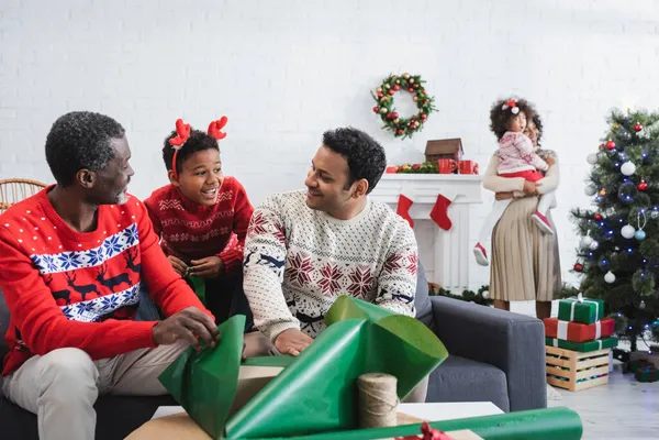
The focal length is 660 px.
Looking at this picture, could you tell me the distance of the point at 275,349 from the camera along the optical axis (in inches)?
73.3

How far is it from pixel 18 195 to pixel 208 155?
300 cm

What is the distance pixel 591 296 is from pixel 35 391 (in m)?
3.16

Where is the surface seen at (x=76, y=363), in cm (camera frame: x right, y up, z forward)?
(-54, -31, 141)

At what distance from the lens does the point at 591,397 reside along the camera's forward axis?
302 cm

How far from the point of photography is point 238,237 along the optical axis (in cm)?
230

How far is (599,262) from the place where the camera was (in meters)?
3.71

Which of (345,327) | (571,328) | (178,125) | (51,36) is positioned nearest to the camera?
(345,327)

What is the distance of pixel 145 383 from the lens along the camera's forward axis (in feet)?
5.48

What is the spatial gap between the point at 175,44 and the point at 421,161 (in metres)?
2.09

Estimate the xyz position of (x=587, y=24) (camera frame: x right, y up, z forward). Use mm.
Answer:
(2055, 1555, 5297)

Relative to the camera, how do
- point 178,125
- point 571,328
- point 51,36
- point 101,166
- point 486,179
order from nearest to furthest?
point 101,166, point 178,125, point 571,328, point 486,179, point 51,36

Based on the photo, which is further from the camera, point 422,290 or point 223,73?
point 223,73

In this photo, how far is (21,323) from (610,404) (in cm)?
247

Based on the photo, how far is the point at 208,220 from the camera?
2.29m

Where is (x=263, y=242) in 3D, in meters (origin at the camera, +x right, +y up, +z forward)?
(-0.19, -0.06, 1.88)

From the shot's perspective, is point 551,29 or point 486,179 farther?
point 551,29

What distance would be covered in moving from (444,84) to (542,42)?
2.80 feet

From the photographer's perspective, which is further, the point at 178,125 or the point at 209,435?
the point at 178,125

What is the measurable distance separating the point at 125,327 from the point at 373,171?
863mm

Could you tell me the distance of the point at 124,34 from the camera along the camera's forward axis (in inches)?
197

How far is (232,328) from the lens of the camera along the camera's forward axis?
3.64 feet

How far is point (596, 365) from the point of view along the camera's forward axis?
3281 mm
